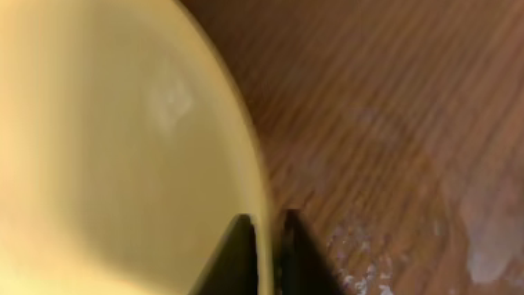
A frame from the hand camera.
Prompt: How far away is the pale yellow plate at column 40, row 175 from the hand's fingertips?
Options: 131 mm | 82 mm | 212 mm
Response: 82 mm

